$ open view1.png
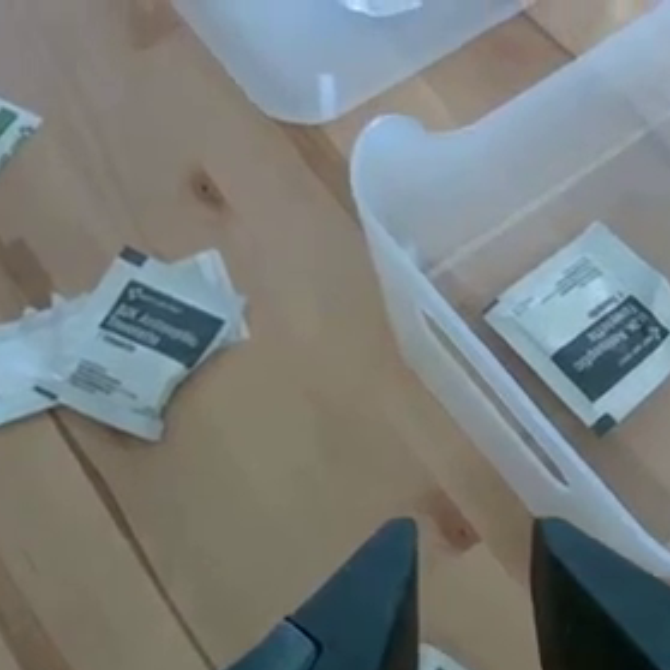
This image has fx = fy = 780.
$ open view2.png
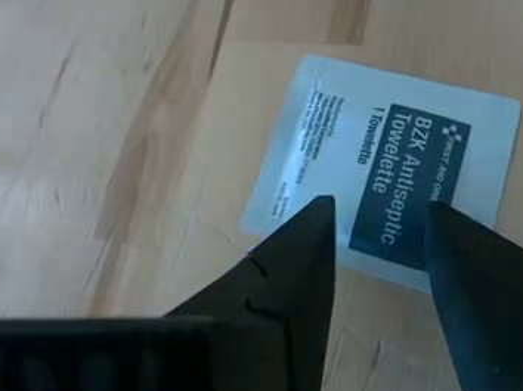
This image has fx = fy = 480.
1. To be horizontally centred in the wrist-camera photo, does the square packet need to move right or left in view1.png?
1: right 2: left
2
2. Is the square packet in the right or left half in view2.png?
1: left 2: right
2
